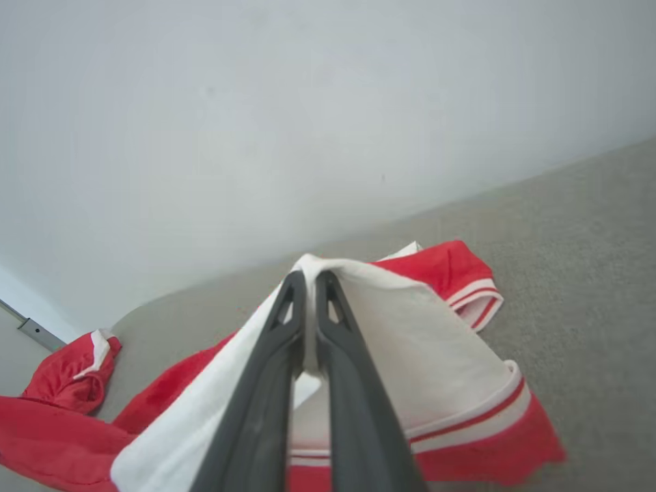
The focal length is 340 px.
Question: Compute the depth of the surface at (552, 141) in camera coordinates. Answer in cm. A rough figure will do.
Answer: 43 centimetres

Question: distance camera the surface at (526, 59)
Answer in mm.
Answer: 385 millimetres

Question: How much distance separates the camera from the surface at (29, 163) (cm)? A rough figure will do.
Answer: 66 centimetres

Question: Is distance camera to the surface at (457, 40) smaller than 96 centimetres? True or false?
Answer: true

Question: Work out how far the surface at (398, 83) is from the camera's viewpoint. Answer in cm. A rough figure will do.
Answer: 43 centimetres

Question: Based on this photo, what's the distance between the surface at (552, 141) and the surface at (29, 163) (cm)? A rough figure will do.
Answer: 93 centimetres

